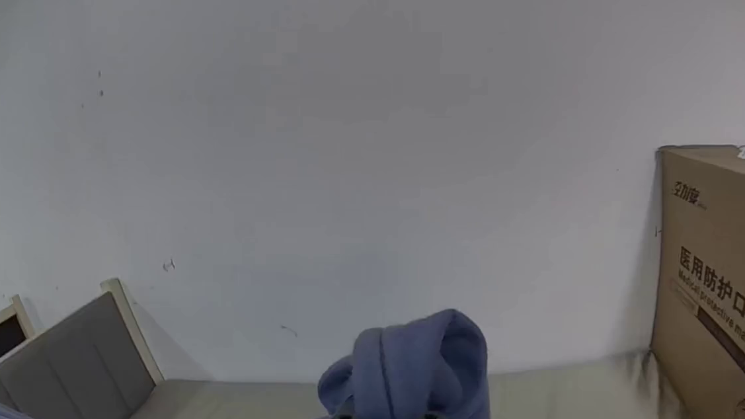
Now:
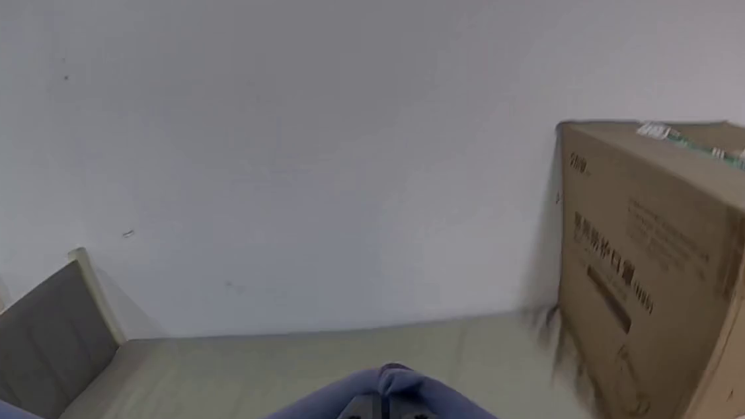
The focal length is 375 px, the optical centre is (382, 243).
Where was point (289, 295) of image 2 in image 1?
[354, 342]
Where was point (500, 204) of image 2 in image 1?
[598, 239]
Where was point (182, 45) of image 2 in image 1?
[234, 54]
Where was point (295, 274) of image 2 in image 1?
[361, 318]
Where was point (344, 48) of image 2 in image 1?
[426, 58]
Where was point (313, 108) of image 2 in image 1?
[389, 126]
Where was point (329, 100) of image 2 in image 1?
[408, 118]
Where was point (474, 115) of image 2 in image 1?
[572, 137]
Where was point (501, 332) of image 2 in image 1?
[595, 384]
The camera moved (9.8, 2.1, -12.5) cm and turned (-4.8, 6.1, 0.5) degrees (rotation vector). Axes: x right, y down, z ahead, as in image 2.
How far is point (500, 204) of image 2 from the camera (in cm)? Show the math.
Match in image 1: (598, 239)
Lens distortion: too large to triangulate
Depth by eye: about 90.7 cm
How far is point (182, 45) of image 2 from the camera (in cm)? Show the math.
Match in image 1: (234, 54)
Lens distortion: too large to triangulate
Depth by eye: about 78.5 cm
